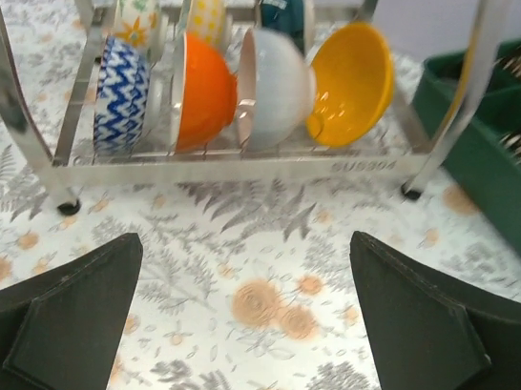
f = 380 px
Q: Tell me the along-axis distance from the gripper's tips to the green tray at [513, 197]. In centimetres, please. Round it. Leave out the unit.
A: 15
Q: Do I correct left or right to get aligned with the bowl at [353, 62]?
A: right
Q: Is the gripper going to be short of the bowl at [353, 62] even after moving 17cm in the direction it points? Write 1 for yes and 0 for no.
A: 1
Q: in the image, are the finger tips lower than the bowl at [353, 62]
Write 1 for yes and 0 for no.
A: 1
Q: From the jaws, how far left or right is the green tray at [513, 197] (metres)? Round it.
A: right 0.26
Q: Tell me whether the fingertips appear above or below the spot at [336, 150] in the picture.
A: below
